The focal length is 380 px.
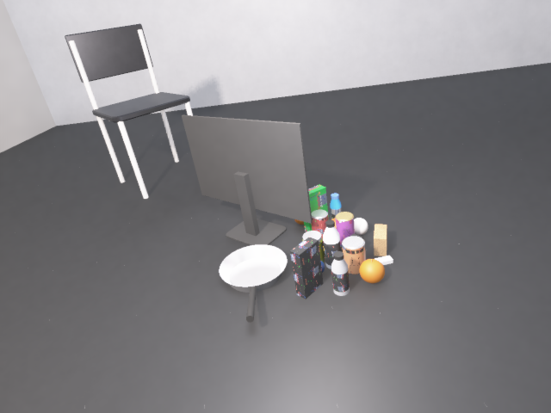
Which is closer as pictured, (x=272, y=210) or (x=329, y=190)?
(x=272, y=210)

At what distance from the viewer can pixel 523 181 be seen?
1.639 metres

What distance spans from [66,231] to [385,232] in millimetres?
1518

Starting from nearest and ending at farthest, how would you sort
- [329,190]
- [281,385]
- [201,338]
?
1. [281,385]
2. [201,338]
3. [329,190]

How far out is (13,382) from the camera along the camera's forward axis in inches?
41.84

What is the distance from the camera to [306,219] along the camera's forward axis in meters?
1.357

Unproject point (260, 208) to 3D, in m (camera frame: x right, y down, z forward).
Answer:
(-0.060, 0.009, 1.490)

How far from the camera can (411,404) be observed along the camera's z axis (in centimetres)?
84.1

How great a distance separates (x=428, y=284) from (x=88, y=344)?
106.2 centimetres

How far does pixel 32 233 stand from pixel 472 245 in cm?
199.3

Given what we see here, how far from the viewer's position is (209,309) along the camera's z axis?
1.212m

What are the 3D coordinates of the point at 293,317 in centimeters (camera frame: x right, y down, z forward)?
(5.3, 33.3, 112.6)

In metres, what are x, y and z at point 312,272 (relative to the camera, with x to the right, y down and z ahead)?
(0.114, 0.206, 1.177)

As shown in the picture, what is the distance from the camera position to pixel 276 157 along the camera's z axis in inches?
51.50

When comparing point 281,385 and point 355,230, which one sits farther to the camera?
point 355,230

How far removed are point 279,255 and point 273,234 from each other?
0.180m

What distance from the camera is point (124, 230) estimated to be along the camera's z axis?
1.783m

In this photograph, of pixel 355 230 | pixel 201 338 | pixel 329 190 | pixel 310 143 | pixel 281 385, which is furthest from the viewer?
pixel 310 143

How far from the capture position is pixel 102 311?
1282mm

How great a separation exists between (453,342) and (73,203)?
80.50 inches

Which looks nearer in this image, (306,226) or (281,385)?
(281,385)

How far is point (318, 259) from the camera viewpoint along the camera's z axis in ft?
3.898

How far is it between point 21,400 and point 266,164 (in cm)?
99.3
